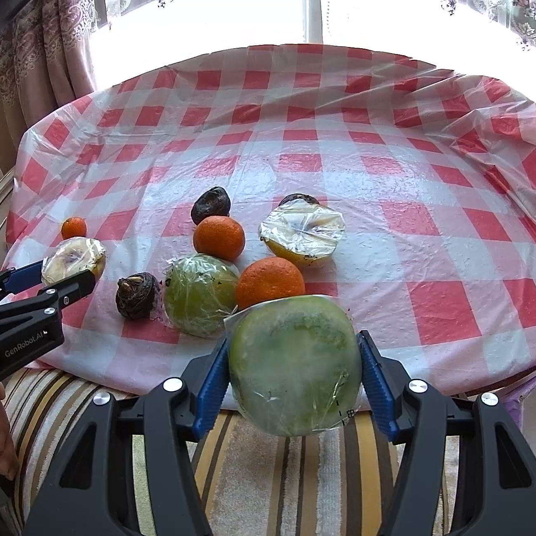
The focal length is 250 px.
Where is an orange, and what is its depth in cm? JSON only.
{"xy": [271, 278], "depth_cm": 14.8}
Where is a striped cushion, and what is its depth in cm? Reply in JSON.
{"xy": [329, 483], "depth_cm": 9.9}
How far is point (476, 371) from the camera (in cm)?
13.7
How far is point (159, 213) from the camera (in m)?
0.254
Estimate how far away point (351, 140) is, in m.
0.362
